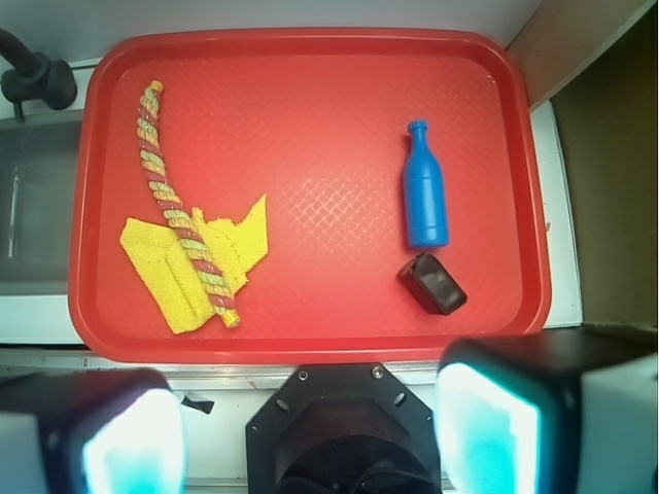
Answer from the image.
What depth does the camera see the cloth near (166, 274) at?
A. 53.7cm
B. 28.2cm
B
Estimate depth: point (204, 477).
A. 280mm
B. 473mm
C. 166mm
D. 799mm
A
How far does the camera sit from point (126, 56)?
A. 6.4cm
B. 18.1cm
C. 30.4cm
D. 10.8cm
C
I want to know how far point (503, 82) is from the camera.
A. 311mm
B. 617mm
A
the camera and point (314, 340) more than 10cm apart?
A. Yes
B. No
A
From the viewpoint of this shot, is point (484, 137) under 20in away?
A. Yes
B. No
A
